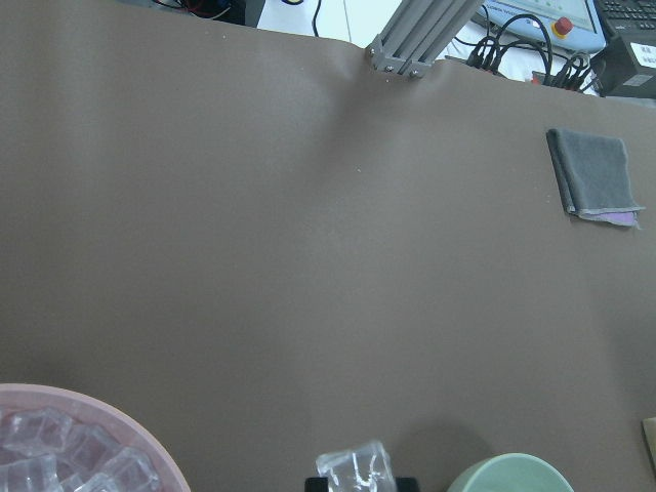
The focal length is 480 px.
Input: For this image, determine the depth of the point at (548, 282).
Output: The camera is 53.0 centimeters from the point at (548, 282).
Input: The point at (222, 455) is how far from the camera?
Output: Around 34.8 centimeters.
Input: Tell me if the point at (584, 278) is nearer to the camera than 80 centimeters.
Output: yes
